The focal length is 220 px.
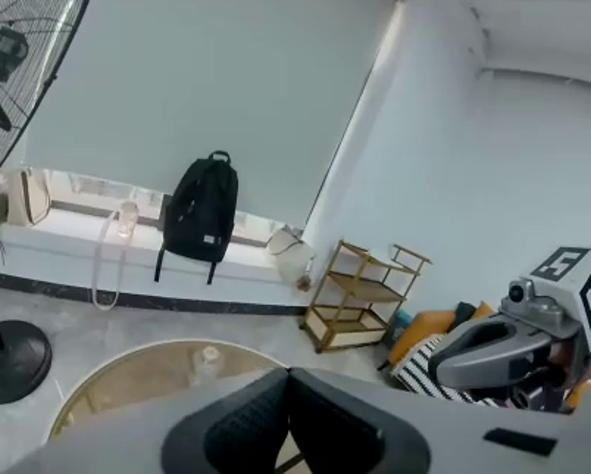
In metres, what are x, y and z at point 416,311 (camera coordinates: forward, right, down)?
(1.788, 1.094, 0.645)

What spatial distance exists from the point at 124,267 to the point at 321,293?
4.114ft

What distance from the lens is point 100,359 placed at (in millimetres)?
662

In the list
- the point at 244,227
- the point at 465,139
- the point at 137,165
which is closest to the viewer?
the point at 137,165

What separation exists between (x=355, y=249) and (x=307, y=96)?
0.971m

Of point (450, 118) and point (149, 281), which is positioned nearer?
point (149, 281)

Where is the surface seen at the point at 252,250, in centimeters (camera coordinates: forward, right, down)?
(146.7, -29.1, 9.2)

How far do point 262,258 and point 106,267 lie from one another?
89.8cm

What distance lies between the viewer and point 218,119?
106.3 centimetres

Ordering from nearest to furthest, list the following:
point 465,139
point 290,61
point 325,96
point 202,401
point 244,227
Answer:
point 202,401 → point 290,61 → point 325,96 → point 244,227 → point 465,139

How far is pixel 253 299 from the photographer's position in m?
1.382

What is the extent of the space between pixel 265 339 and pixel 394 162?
145.9 cm

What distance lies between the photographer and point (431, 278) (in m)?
1.763

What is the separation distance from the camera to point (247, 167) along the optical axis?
1236 millimetres

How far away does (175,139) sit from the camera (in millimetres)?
1001

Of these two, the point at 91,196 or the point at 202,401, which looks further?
the point at 91,196

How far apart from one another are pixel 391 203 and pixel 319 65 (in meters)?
1.056

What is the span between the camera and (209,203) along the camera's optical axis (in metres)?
1.050

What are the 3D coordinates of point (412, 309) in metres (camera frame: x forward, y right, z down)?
(1.825, 1.069, 0.642)

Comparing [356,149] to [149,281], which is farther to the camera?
[356,149]

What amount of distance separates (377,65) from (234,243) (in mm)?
1596

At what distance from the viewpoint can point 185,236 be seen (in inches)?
39.99

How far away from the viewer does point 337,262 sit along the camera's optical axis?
5.211 feet
